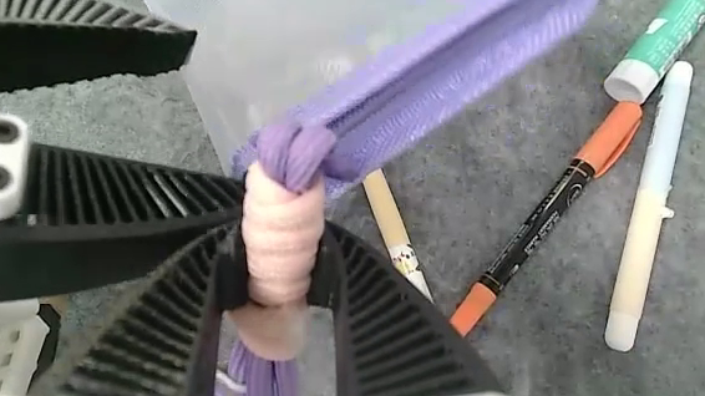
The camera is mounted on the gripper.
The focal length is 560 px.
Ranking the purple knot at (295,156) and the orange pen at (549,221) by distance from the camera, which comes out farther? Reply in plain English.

Comparing the orange pen at (549,221) and the purple knot at (295,156), the more distant object is the orange pen.

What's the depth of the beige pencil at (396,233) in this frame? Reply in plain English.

Looking through the camera, the beige pencil at (396,233) is about 25.7 cm away.

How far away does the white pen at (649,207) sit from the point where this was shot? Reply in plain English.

The white pen at (649,207) sits 25.6 cm from the camera.

